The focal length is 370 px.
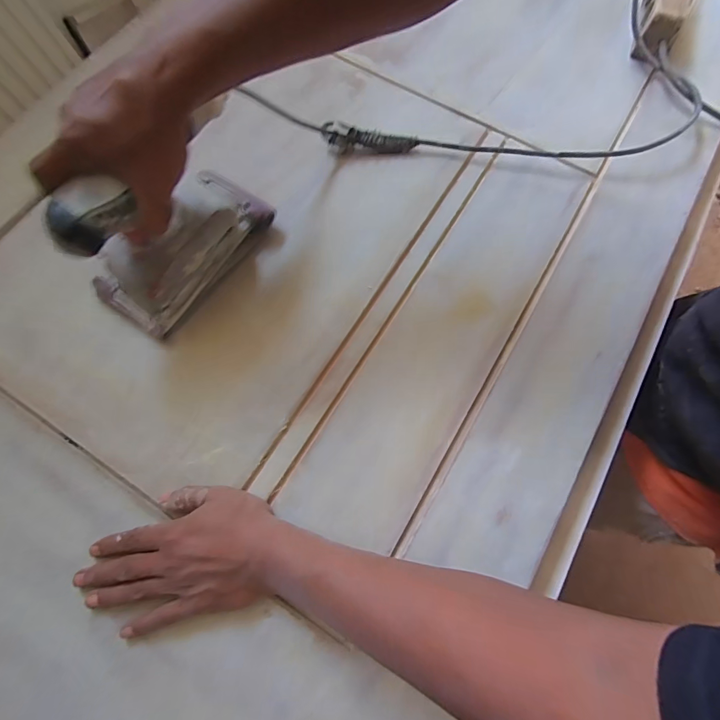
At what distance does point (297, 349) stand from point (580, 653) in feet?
1.073

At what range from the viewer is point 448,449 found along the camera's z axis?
375 mm

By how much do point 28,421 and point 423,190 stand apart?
514 mm

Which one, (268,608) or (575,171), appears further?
(575,171)

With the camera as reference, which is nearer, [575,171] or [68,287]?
[68,287]

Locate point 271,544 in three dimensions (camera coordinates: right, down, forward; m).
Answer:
(-0.072, 0.151, 0.301)

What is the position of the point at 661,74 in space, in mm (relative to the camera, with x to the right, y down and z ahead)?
(415, -392, 504)

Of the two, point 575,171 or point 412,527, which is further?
point 575,171

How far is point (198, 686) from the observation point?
1.013 ft

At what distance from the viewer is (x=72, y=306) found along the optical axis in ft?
1.341

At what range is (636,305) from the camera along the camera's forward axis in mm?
417

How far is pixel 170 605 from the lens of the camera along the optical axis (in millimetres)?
313

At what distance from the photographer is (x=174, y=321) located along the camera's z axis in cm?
40.2

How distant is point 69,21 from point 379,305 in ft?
4.403

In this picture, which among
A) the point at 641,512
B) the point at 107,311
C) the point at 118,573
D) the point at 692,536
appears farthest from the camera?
the point at 641,512

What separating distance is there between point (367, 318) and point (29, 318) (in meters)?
0.376

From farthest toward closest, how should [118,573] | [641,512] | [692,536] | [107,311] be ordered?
[641,512], [692,536], [107,311], [118,573]

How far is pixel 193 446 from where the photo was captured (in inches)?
14.71

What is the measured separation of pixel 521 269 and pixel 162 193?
1.237 ft

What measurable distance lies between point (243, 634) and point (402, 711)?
14.7cm

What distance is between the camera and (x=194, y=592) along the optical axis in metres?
0.309

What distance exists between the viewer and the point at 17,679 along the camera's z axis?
30.6 centimetres

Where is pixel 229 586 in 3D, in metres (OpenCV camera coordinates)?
(-0.109, 0.190, 0.307)
